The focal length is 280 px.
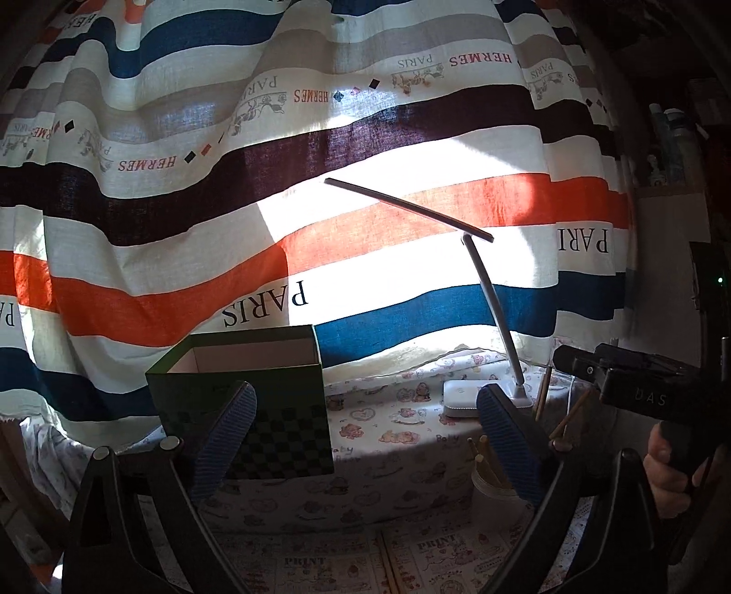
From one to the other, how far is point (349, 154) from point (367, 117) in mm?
62

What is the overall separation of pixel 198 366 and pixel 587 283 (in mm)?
567

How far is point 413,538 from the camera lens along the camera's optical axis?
0.916 feet

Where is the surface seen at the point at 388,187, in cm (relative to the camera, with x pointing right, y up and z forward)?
(3.3, 15.8, 35.3)

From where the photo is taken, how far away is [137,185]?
0.806 ft

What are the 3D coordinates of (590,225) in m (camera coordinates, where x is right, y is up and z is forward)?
(0.319, 0.113, 0.287)

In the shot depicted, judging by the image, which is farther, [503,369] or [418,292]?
[503,369]

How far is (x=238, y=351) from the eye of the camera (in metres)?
0.34

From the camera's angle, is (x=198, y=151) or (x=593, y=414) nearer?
(x=198, y=151)

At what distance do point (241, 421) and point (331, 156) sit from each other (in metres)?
0.36

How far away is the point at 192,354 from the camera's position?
323 mm

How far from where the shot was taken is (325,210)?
36.9cm

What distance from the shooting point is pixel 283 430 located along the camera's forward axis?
23.7 centimetres

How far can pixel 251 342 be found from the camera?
1.128 feet

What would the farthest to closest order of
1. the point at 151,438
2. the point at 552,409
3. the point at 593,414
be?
the point at 593,414 > the point at 552,409 > the point at 151,438

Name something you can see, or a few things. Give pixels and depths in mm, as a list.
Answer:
- green checked box [288,419]: 235 mm
- cup [495,502]: 251 mm

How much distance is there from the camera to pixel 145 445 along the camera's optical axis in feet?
0.83

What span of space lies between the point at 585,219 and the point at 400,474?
429 millimetres
